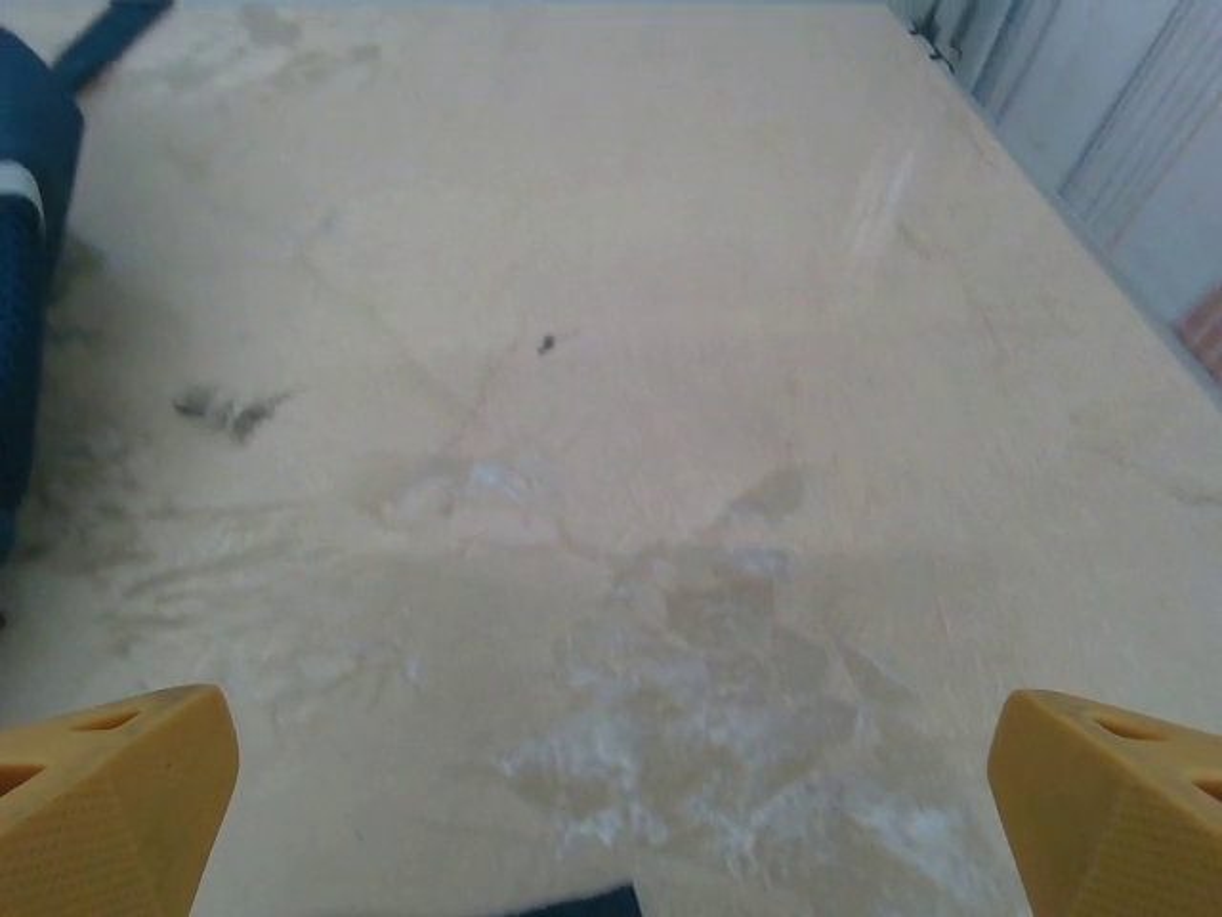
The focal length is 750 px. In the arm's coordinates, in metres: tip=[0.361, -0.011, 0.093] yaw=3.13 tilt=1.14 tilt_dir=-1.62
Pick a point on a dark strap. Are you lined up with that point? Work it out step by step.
Dark strap: pixel (79, 62)
Going straight down, the gripper lands at: (584, 856)
Offset right in the picture ≈ -0.231 m
Offset up in the picture ≈ 0.304 m
Picture right, in the arm's axes = (cos(yaw), sin(yaw)) = (cos(3.13), sin(3.13)) = (-1.000, 0.012)
Picture up, in the arm's axes = (-sin(yaw), cos(yaw)) = (-0.012, -1.000)
Move = offset right · picture right + offset up · picture up = -0.231 · (-1.000, 0.012) + 0.304 · (-0.012, -1.000) = (0.227, -0.307) m
New position = tip + move = (0.361, -0.011) + (0.227, -0.307) = (0.588, -0.318) m
Distance to move = √(0.227² + (-0.307)²) = 0.382 m
Lined up (within 0.02 m)? 0.382 ≥ 0.02, so no
